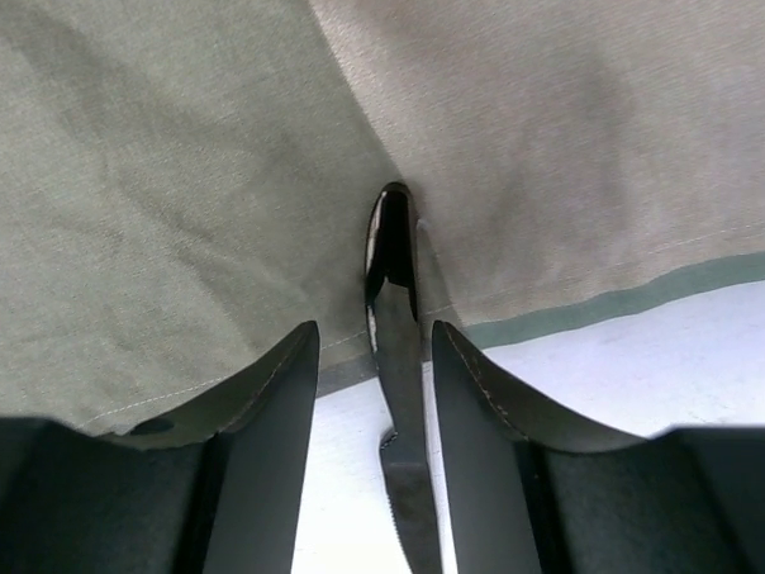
In the direction the gripper is pointing, how far off is the knife at pixel (391, 295)? Answer: About 1cm
